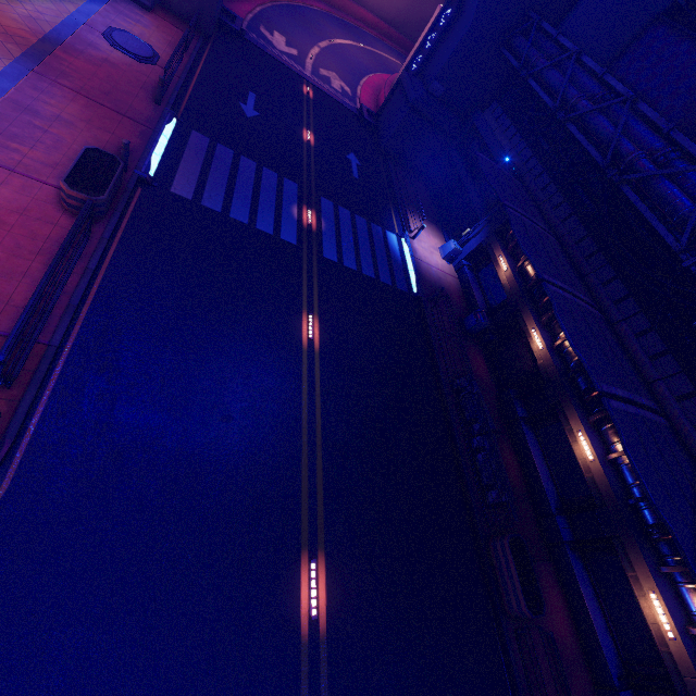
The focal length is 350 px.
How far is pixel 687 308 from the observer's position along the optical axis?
504 inches

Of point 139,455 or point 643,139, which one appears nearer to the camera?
point 139,455

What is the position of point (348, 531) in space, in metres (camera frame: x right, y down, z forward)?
(0.02, 5.12, 9.73)

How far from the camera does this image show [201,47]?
1923cm

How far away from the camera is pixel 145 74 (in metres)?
14.9

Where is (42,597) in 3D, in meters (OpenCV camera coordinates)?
(-5.34, 4.37, 6.09)

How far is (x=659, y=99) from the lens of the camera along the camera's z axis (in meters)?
17.4

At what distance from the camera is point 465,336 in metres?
18.5

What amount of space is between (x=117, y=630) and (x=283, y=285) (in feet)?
34.0

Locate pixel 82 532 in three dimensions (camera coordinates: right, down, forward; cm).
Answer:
(-518, 359, 679)

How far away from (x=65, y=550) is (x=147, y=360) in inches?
170

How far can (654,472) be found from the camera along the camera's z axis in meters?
8.55

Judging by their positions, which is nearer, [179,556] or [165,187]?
[179,556]

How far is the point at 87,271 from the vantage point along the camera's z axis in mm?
9242

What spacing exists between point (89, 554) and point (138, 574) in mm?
998

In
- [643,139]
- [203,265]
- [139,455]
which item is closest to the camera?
[139,455]

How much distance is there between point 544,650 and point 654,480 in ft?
23.1

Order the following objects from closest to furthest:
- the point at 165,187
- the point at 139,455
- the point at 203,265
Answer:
the point at 139,455 → the point at 203,265 → the point at 165,187

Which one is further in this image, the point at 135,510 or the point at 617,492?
the point at 617,492

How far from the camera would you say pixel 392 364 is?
47.1 feet

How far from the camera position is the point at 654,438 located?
9625 millimetres

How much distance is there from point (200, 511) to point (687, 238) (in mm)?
16197

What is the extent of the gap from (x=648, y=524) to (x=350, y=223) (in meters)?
17.3
